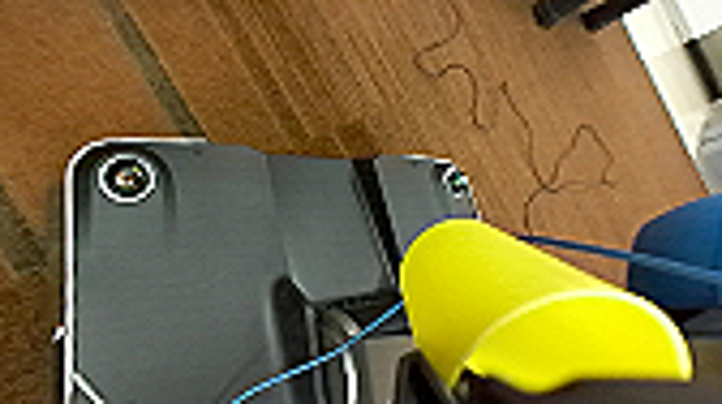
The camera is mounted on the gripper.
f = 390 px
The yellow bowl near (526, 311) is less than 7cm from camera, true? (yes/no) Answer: no
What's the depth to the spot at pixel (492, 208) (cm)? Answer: Around 127.5cm.
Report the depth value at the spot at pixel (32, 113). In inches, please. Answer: 25.2in or so.
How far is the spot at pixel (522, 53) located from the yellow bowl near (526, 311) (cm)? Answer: It comes to 179.5cm.
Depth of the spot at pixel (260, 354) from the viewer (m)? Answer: I'd estimate 0.433m.
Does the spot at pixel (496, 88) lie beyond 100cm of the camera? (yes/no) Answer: yes
